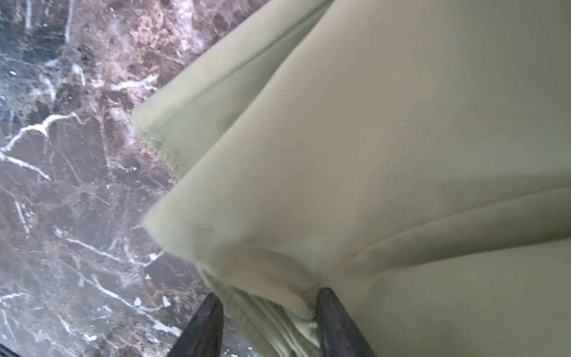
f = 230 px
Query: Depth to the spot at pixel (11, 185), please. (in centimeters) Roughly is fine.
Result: The camera is 25 centimeters from the spot at pixel (11, 185).
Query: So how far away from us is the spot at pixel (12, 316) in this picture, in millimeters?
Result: The camera is 333 millimeters from the spot at pixel (12, 316).
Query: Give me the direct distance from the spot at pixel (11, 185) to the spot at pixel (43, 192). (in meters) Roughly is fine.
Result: Roughly 0.07 meters in a straight line.
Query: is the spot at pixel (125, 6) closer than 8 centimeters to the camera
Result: no
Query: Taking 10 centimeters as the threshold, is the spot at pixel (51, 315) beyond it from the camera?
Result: yes
